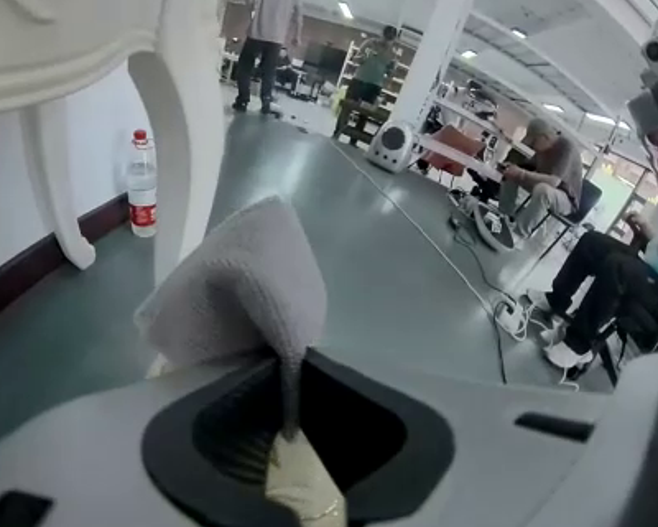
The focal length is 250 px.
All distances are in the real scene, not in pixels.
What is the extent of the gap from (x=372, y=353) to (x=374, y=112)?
2512 mm

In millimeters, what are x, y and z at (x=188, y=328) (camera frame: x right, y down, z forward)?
(-63, 32, 102)

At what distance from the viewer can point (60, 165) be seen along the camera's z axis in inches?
10.48

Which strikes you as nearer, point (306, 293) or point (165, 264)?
point (306, 293)

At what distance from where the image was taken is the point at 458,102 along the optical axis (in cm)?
203.2

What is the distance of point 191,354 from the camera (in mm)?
106

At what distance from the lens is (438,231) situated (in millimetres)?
1452

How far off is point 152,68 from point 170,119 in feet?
0.165

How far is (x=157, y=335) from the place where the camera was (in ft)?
0.337

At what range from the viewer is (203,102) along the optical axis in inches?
7.09

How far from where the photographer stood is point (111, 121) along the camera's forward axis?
0.399 m

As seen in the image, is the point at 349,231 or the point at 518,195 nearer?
the point at 349,231

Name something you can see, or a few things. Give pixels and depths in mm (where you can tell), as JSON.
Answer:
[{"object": "table leg", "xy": [176, 74], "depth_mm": 141}, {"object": "cloth", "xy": [237, 280], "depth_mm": 99}, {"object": "water bottle", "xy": [142, 185]}]

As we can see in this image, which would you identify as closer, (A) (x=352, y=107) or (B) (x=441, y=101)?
(B) (x=441, y=101)

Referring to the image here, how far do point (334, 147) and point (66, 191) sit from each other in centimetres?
202.5

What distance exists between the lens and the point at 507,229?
67.33 inches

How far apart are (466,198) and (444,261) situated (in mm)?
1053

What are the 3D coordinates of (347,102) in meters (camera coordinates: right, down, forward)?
(0.255, -1.738, 2.389)
